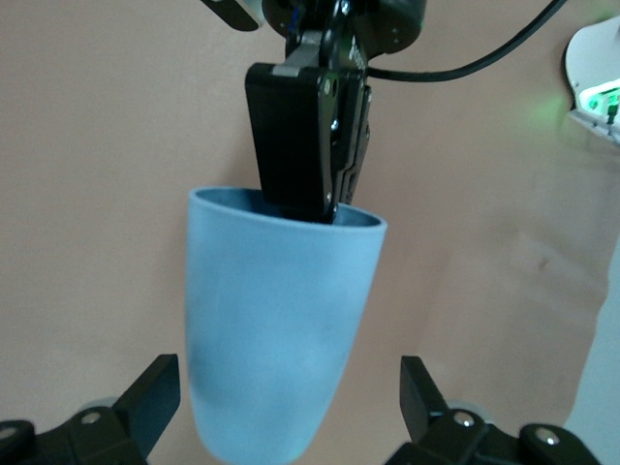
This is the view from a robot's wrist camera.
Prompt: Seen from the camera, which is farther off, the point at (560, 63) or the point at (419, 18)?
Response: the point at (560, 63)

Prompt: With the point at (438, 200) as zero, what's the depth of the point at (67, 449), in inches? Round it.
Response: about -19 inches

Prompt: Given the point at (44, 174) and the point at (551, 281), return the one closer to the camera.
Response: the point at (44, 174)

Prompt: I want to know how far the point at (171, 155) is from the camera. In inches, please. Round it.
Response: about 19 inches

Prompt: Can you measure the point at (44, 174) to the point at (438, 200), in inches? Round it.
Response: about 21 inches

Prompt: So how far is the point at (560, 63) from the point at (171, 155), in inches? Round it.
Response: about 27 inches

